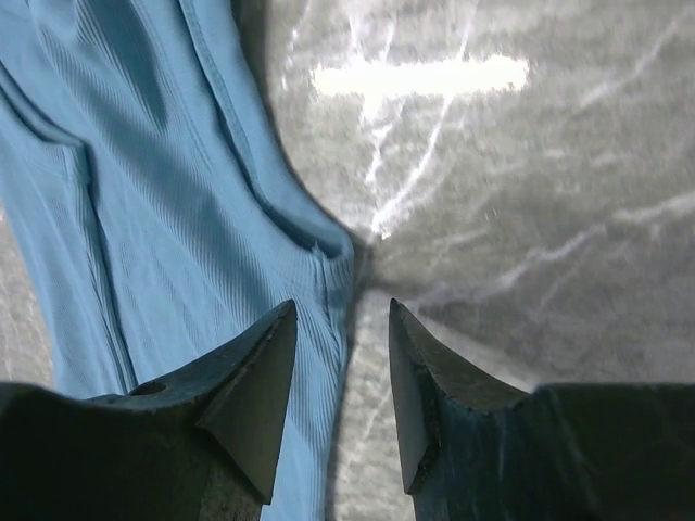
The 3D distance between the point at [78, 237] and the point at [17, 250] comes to 117 mm.
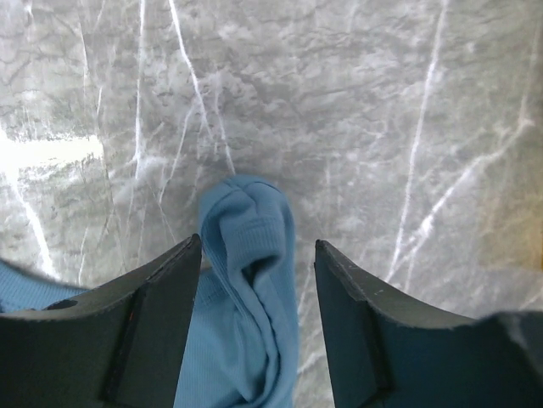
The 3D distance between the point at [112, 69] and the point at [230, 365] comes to 184 mm.
